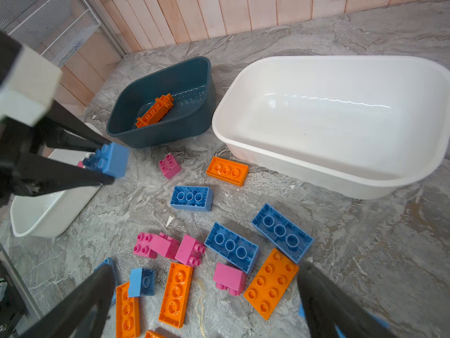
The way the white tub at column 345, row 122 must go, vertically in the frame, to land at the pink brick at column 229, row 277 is down.
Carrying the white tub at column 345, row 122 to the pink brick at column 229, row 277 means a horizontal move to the left in the frame.
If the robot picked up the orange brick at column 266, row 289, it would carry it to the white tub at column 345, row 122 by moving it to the right in the frame.
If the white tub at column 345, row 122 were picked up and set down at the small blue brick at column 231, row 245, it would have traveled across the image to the left.
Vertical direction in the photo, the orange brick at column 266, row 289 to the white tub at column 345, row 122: up.
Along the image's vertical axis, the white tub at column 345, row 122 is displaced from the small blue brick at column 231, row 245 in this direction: up.
